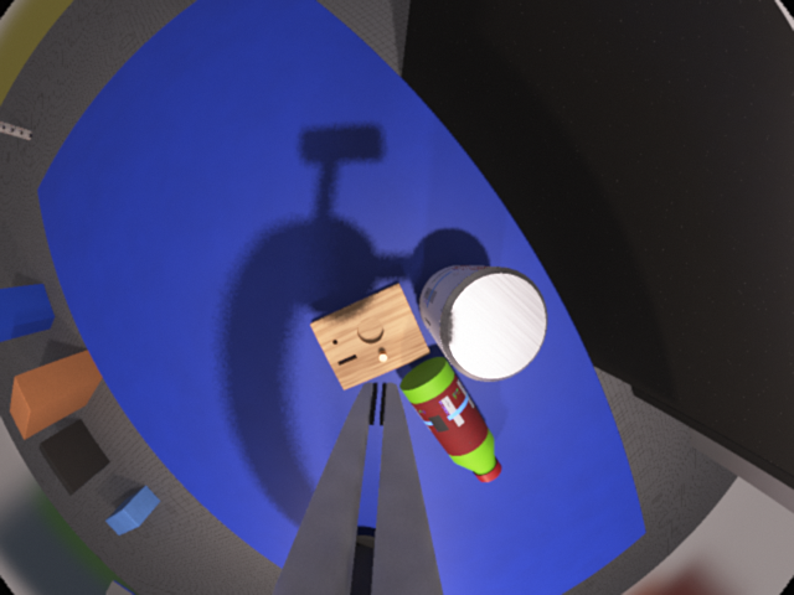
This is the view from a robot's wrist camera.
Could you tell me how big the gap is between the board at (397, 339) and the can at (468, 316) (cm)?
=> 0.6
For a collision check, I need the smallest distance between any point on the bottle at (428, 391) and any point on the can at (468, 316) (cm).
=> 1.2
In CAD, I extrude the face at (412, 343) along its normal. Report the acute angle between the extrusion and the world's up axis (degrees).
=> 0
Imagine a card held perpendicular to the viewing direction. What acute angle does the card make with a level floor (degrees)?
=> 7
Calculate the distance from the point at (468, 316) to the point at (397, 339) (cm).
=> 11.3
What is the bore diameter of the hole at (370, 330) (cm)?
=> 2.5
